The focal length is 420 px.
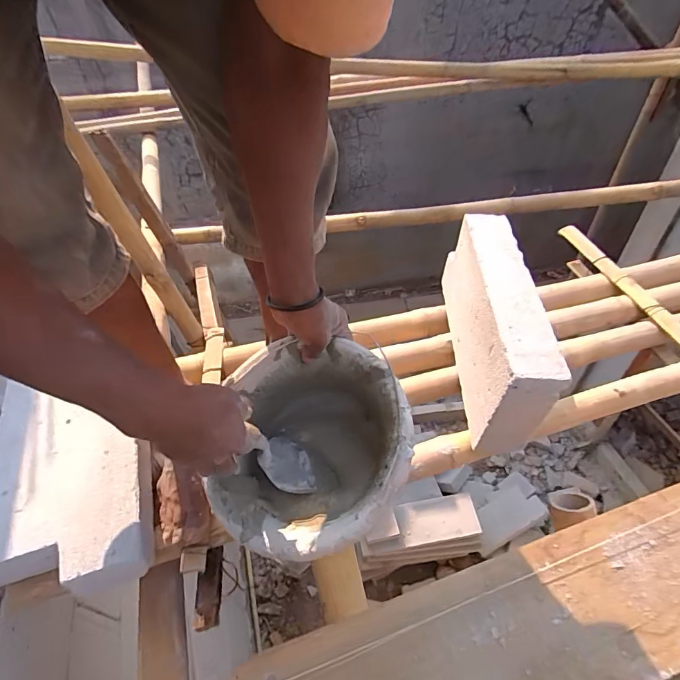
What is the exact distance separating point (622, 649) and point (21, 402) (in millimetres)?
823

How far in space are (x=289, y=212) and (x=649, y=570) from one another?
44.7 cm

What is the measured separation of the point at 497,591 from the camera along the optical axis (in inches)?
13.11

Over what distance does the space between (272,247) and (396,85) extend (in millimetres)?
2063

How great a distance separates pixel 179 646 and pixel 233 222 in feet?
1.94

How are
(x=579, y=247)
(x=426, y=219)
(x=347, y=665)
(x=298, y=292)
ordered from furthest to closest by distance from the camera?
1. (x=426, y=219)
2. (x=579, y=247)
3. (x=298, y=292)
4. (x=347, y=665)

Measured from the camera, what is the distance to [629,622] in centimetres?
31.5

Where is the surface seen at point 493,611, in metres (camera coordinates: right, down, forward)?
(0.119, 0.209, 0.325)

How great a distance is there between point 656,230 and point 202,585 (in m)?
2.57

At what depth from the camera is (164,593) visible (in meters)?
0.61

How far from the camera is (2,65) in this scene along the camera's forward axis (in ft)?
1.14

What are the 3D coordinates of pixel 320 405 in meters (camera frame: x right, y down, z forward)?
(-0.029, 0.100, 0.645)

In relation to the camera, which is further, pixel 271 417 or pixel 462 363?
pixel 462 363

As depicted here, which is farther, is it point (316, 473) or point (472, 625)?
point (316, 473)

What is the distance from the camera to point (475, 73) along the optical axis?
2061 millimetres

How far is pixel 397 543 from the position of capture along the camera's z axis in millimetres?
2223

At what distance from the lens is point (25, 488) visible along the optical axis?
58.8cm

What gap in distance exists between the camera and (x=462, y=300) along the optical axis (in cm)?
78.9

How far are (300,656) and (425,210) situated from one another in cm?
128.0

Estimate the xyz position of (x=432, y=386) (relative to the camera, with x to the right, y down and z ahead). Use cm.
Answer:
(18.7, 9.4, 84.6)

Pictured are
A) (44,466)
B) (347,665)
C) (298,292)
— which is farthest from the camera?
(44,466)

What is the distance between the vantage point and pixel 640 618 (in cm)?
31.7

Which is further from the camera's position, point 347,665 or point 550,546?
point 550,546
